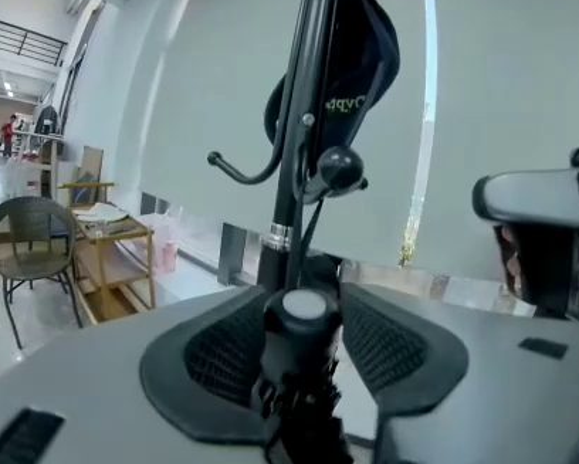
**Pixel (125, 195): less than 600 mm from camera?
1) Yes
2) No**
2

**Pixel (185, 156): less than 1700 mm from camera?
1) Yes
2) No**
1

**Pixel (152, 39): less than 2000 mm from camera?
1) No
2) Yes**
2

